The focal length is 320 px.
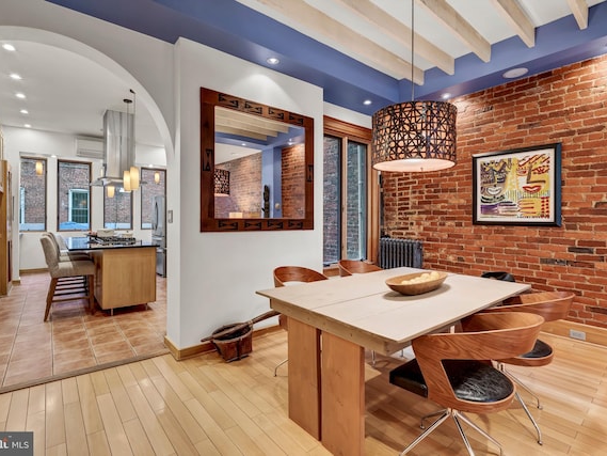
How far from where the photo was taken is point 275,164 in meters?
4.73

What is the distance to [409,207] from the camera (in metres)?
4.69

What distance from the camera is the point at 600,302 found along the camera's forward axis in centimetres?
310

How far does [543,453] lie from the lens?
1.68 metres

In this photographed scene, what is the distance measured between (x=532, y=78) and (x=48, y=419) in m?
5.20

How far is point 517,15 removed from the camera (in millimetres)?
2807

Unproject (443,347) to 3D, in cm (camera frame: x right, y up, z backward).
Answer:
(62, -53, -140)

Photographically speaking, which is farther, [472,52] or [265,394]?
[472,52]

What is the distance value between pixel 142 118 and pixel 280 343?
189 inches

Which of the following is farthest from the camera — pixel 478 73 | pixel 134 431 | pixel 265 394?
pixel 478 73

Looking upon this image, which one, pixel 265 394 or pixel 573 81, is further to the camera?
pixel 573 81

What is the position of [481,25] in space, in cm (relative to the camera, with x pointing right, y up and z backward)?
(175, 199, -310)

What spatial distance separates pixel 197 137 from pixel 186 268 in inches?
46.4

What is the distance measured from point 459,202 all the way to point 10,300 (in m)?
6.42

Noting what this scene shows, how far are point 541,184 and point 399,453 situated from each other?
3.15 m

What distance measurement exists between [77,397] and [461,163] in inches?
178

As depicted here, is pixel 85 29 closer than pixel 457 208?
Yes

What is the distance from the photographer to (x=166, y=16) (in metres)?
2.41

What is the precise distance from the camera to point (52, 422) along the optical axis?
1.89 metres

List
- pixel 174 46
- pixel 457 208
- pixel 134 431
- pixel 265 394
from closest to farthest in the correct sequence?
1. pixel 134 431
2. pixel 265 394
3. pixel 174 46
4. pixel 457 208

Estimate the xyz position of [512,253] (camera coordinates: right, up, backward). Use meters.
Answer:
(2.42, -0.30, -3.67)

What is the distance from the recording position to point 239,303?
3.15m

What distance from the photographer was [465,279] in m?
2.67
